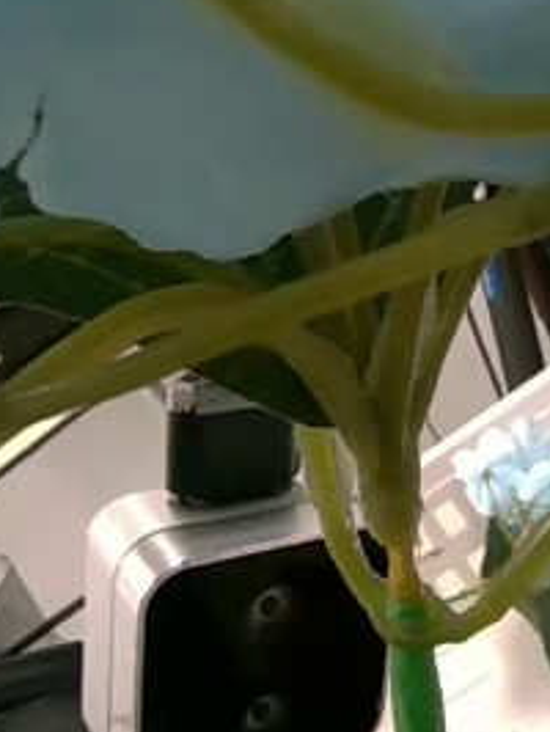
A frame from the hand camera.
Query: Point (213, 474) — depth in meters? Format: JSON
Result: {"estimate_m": 0.161}
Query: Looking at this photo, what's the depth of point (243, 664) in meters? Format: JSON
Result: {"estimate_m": 0.158}
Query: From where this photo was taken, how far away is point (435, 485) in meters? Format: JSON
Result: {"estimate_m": 0.706}
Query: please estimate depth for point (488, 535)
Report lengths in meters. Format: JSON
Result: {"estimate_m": 0.644}
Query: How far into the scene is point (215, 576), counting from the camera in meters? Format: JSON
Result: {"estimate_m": 0.152}
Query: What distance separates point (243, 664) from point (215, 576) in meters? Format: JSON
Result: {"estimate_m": 0.015}
